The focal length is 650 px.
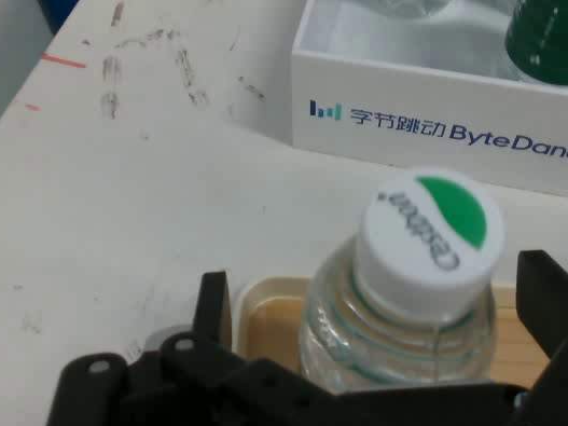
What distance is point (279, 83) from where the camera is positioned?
42.1cm

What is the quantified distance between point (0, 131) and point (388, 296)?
336mm

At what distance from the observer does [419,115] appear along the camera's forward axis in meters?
0.345

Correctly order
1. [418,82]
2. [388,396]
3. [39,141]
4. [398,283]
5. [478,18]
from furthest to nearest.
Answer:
1. [478,18]
2. [39,141]
3. [418,82]
4. [398,283]
5. [388,396]

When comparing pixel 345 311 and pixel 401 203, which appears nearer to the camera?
pixel 401 203

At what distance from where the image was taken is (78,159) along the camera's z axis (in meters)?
0.393

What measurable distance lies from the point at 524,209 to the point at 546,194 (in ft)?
0.058

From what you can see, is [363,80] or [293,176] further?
[293,176]

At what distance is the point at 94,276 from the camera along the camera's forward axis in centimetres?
35.2

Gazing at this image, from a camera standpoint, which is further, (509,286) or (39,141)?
(39,141)

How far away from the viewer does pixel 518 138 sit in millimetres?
343

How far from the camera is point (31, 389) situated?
32.0 cm

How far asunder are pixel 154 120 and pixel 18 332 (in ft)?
0.494

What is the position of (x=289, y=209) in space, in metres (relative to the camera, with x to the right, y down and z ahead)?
(0.003, -0.002, 0.373)

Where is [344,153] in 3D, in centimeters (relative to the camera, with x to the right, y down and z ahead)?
(3.6, -3.5, 38.8)

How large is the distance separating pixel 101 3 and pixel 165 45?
2.57 inches

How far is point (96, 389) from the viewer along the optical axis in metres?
0.119

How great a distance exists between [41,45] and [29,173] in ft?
1.115

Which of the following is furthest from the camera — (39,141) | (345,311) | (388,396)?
(39,141)

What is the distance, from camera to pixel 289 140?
39.8cm

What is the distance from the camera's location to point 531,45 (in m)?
0.356

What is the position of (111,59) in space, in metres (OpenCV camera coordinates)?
(-0.116, -0.103, 0.435)

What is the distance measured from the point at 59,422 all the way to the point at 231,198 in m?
0.270
